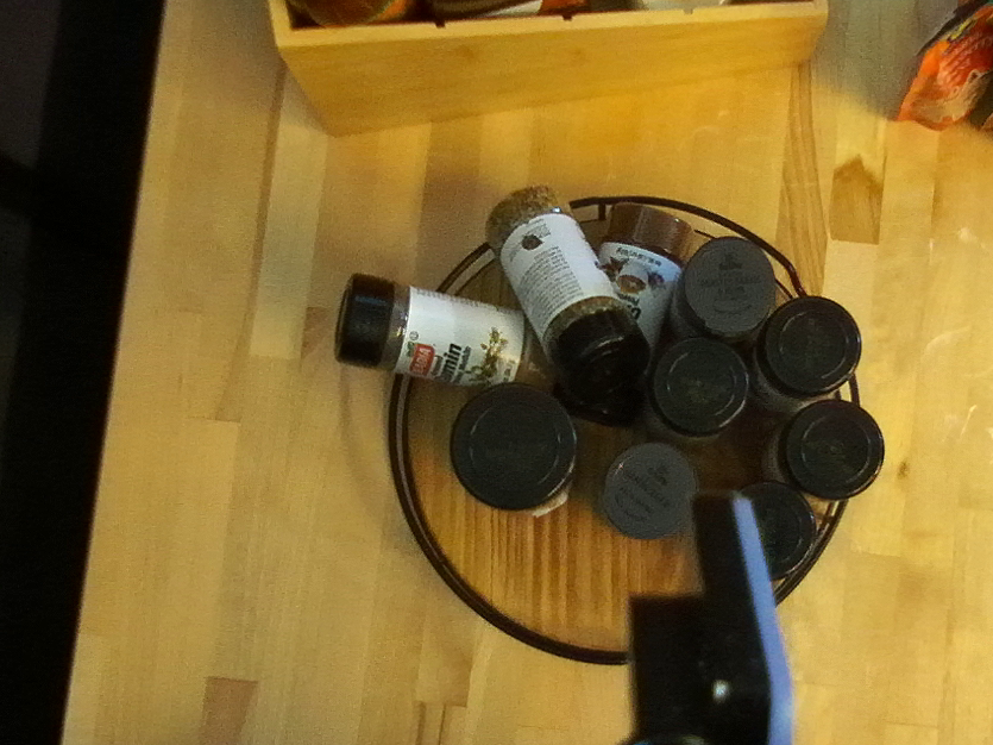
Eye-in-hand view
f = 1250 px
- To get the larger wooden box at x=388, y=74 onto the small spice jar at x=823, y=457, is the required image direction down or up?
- down
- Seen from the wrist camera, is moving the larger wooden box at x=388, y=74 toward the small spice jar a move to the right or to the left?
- right
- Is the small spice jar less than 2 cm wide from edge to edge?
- no
